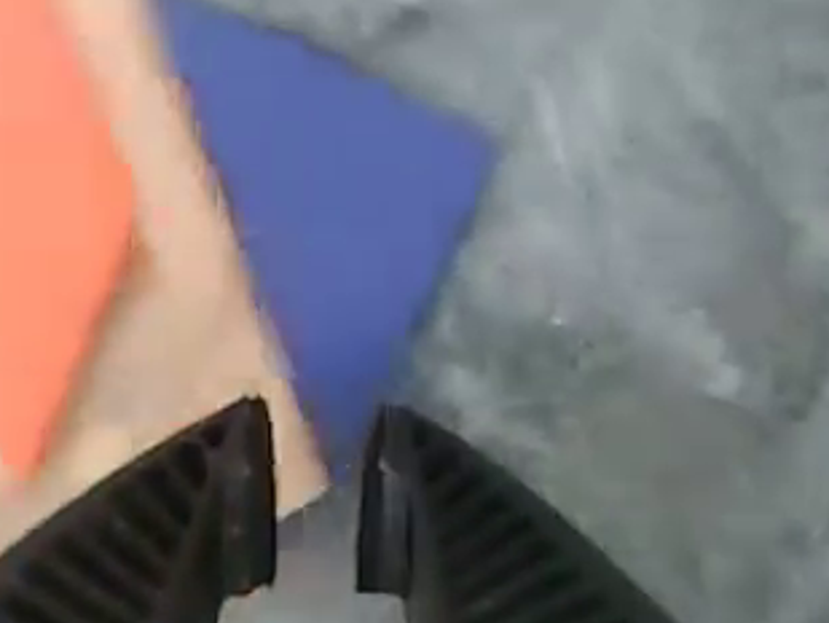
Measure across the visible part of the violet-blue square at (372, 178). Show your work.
Real size ~ 3.4 cm
Endpoints: (236, 227), (484, 139)
Size in pixels = sqrt((484 - 236)**2 + (227 - 139)**2) = 263 px
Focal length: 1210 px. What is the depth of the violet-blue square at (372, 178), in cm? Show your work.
Distance = focal length * real size / size in pixels = 1210 * 3.4 / 263 = 15.6 cm
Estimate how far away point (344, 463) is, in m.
0.167
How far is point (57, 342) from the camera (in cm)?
15.5
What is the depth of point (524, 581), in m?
0.101
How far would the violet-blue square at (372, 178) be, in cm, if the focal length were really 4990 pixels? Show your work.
Distance = focal length * real size / size in pixels = 4990 * 3.4 / 263 = 64.5 cm
